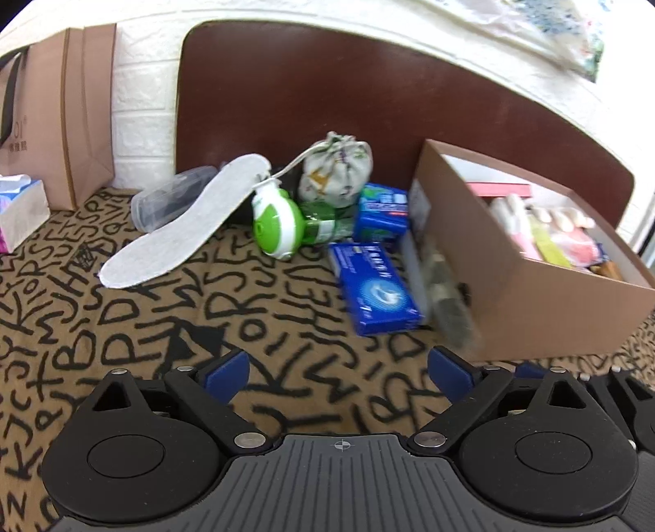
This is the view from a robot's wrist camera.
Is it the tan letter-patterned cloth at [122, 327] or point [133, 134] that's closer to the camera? The tan letter-patterned cloth at [122, 327].
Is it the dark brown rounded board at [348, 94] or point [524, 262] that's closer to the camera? Point [524, 262].
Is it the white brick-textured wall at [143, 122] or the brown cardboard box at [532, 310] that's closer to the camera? The brown cardboard box.
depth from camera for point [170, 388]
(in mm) 78 mm.
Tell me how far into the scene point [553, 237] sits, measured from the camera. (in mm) 282 mm.
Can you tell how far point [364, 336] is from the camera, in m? 0.248 m.
